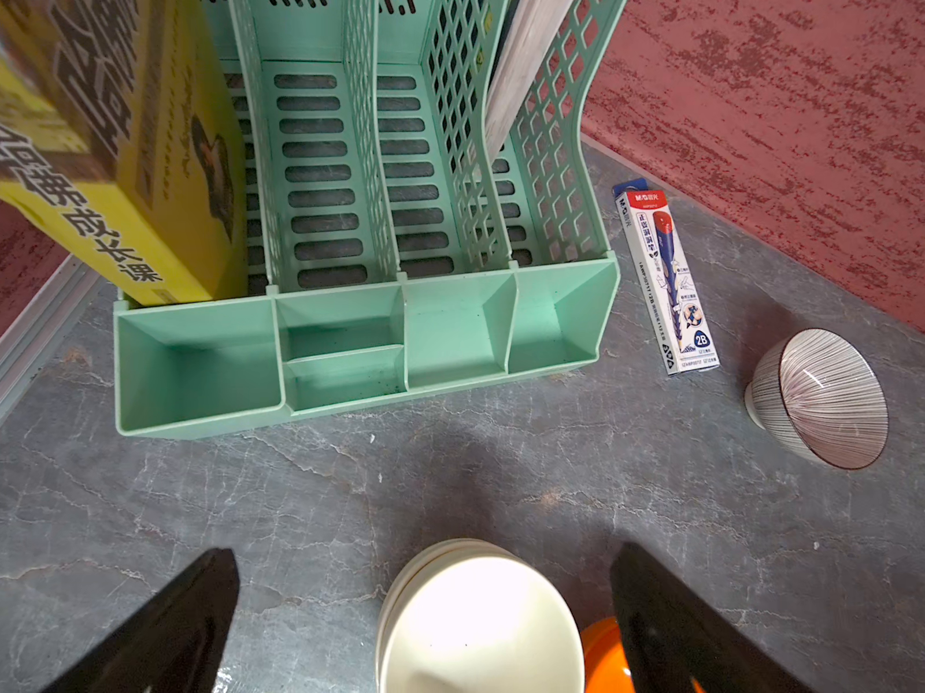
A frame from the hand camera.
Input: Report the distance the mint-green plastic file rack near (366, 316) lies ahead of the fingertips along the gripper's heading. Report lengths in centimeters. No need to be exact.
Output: Around 20 centimeters.
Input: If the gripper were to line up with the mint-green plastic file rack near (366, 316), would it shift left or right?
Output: Left.
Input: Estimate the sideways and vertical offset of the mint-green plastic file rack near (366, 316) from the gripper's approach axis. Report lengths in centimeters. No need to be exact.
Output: Left 4 centimeters, then down 3 centimeters.
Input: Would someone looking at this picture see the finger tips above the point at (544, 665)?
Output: Yes.
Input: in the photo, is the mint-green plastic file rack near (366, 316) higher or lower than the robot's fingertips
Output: Higher.
